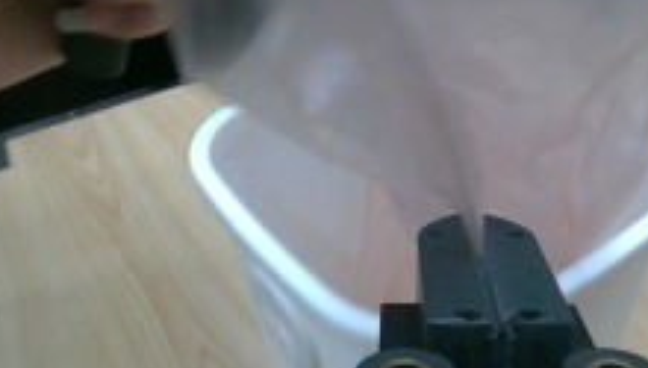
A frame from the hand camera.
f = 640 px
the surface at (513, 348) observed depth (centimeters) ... 7
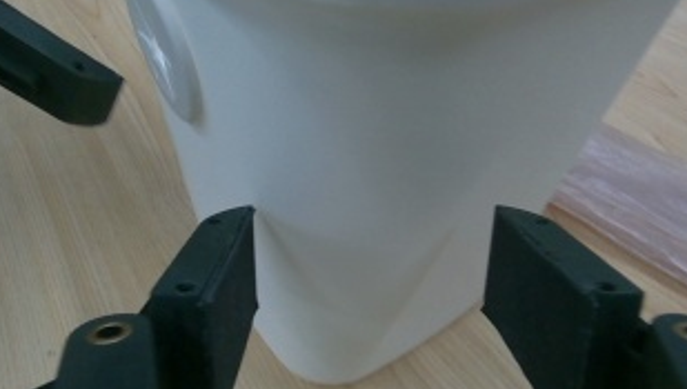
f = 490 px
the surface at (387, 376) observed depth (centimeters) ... 18
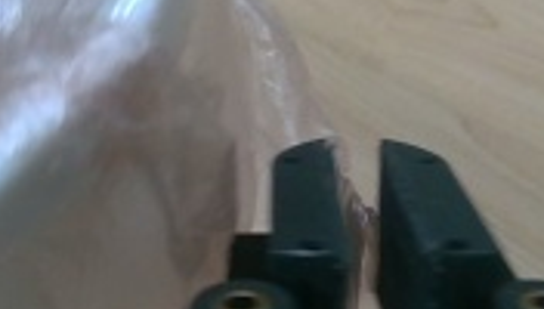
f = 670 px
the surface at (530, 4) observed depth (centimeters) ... 27
